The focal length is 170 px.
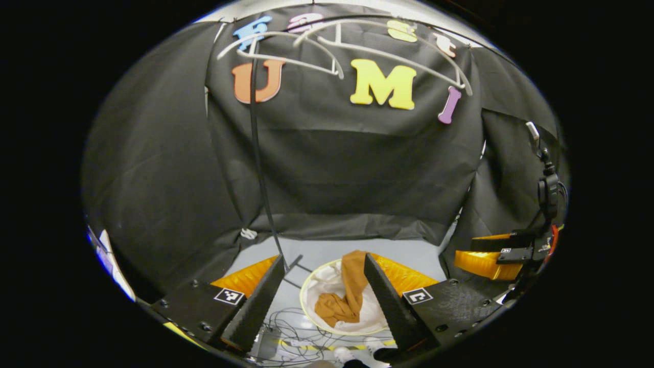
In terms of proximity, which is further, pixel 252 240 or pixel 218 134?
pixel 252 240

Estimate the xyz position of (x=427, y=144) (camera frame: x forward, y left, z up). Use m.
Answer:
(0.739, -0.512, 0.255)

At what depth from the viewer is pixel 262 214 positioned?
3.510ft

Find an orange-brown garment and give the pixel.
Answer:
(347, 296)

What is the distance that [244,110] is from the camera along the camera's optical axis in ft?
2.086

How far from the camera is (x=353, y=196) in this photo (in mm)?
935

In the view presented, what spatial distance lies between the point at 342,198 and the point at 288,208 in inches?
13.32

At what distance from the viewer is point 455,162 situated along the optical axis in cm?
76.9

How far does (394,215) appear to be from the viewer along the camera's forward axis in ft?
3.491

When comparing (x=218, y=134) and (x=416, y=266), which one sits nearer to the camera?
(x=218, y=134)

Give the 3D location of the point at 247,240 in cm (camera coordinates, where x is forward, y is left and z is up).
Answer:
(105.1, 61.7, -45.0)

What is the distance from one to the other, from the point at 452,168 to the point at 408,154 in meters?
0.353

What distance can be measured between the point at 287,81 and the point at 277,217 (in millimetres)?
916

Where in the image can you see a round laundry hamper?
(306, 312)

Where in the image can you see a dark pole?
[260, 169]

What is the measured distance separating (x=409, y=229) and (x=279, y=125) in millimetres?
1140

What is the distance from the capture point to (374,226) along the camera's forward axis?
110.4 centimetres

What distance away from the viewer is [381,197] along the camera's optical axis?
94.5 cm

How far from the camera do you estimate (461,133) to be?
2.166 ft

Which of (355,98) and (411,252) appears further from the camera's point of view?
(411,252)
